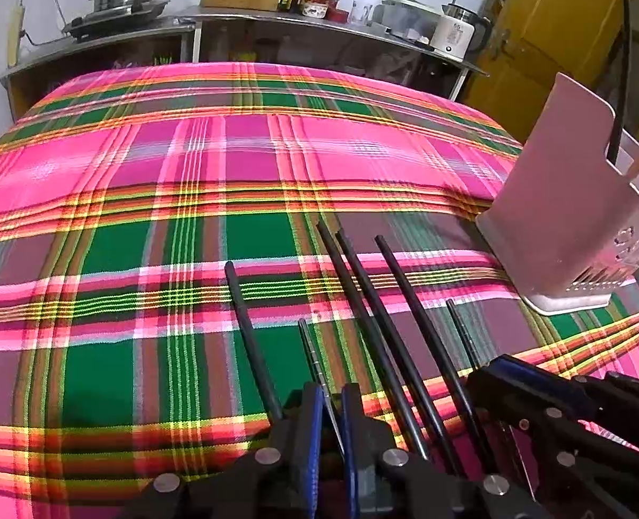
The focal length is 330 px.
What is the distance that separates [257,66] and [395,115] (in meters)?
0.220

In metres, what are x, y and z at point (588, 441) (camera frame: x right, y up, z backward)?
(0.092, -0.058, -0.069)

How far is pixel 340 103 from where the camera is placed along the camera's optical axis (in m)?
0.337

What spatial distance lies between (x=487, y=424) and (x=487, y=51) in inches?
60.50

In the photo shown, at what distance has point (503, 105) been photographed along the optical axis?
132.0 centimetres

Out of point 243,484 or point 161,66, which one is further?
point 161,66

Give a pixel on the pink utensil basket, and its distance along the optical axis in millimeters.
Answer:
(575, 224), 152 millimeters

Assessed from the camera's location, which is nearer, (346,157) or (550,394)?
(550,394)

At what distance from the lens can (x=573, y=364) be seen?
15.9 cm

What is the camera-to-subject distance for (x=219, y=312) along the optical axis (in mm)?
139

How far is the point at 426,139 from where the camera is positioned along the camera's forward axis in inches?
12.77

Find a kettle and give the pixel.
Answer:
(456, 33)

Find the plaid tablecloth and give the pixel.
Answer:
(124, 234)

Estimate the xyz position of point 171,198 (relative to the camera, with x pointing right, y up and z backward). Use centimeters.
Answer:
(-8.9, 4.0, -18.2)

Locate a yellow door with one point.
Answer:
(549, 33)

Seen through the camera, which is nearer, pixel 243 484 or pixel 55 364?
pixel 243 484

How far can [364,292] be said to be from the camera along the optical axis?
6.36 inches

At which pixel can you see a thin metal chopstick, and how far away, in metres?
(314, 363), 0.132 metres

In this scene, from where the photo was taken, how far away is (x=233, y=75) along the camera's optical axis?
36.9cm

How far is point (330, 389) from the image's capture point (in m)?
0.125

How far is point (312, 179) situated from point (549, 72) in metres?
1.772

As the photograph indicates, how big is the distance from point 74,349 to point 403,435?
0.485ft
